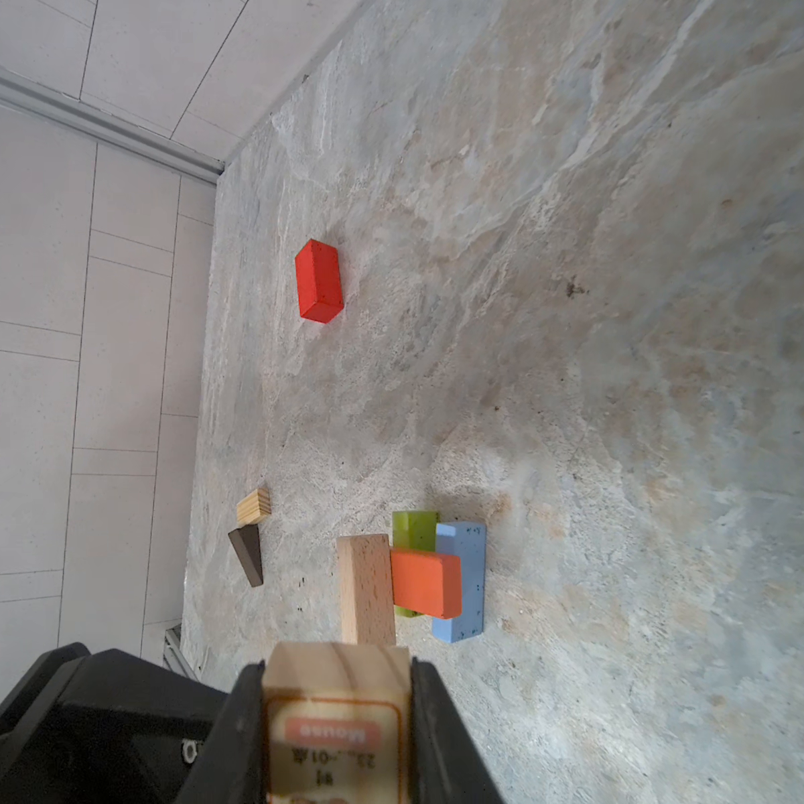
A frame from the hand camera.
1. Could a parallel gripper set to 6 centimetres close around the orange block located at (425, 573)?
yes
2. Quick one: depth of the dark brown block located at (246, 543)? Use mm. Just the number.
504
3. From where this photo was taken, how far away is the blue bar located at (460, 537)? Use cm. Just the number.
25.4
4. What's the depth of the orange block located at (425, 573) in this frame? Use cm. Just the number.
24.7
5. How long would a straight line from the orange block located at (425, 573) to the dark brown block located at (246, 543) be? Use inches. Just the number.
11.9
